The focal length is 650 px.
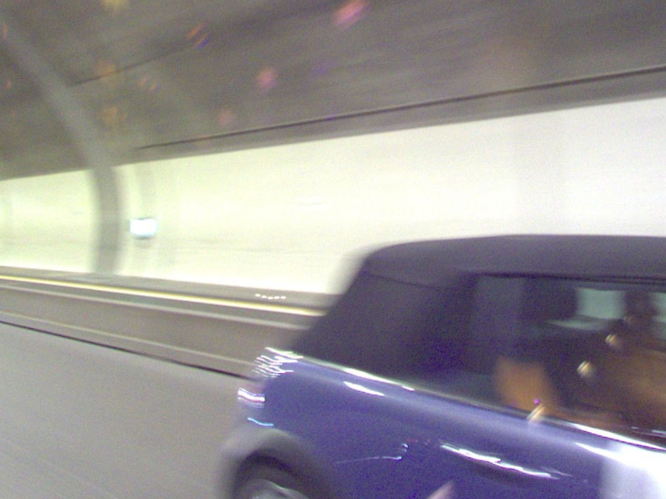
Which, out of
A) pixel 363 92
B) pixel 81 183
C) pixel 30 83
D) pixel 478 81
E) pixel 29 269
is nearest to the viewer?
pixel 478 81

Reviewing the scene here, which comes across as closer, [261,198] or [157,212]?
[261,198]

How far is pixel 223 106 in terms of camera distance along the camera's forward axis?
13.9 meters

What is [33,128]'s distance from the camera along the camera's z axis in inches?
765

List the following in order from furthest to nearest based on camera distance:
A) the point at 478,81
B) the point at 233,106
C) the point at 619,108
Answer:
the point at 233,106
the point at 478,81
the point at 619,108

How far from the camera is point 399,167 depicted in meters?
11.6

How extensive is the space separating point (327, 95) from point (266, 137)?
6.99 feet

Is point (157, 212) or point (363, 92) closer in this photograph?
point (363, 92)

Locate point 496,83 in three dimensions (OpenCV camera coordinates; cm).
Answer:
(250, -247, 978)

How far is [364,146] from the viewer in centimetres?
1197

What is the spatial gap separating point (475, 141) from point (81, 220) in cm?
1356

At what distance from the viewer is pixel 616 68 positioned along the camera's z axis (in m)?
8.66

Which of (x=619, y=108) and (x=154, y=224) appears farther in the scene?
(x=154, y=224)

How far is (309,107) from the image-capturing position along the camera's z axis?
12.4 m

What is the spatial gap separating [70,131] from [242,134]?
7032 mm

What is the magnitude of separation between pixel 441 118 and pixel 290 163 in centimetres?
382

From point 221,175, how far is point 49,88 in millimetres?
6091

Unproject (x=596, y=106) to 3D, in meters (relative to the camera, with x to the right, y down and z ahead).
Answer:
(3.74, -1.97, 9.05)

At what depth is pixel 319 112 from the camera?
12338mm

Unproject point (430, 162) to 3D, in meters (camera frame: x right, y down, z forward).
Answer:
(1.69, -1.45, 11.12)

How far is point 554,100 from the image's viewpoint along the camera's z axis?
9356mm

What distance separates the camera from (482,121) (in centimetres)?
1023

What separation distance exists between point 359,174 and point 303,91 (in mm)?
1869
